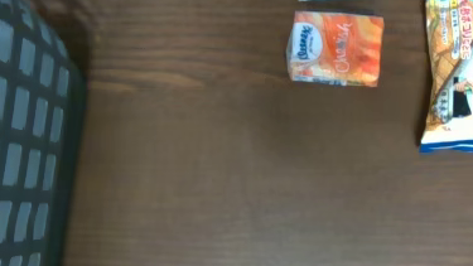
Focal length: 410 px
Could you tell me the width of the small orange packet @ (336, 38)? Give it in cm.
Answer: About 7.3 centimeters.
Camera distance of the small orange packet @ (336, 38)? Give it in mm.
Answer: About 328 millimeters.
